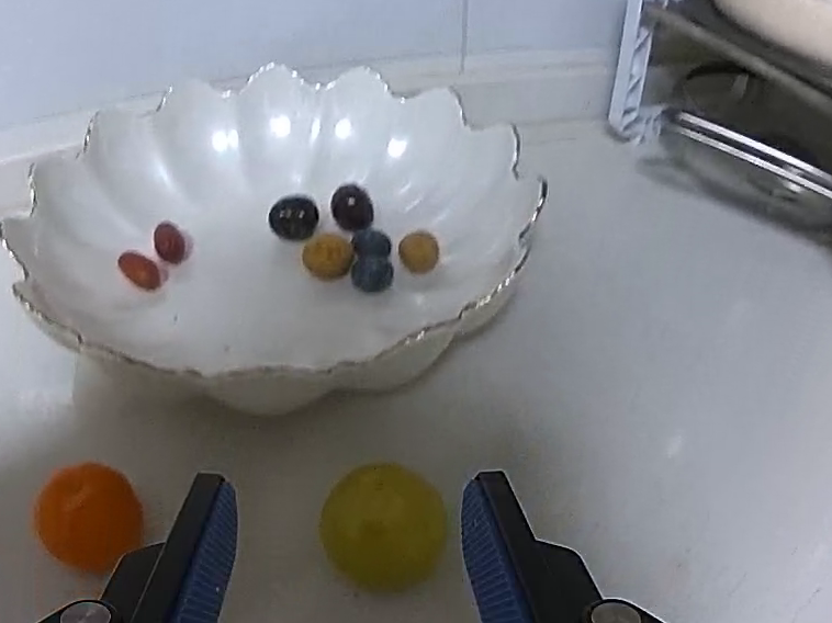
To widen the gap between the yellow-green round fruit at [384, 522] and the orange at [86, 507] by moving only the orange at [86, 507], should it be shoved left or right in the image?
Left.
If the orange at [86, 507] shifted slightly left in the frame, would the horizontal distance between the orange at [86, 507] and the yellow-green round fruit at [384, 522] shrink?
No.
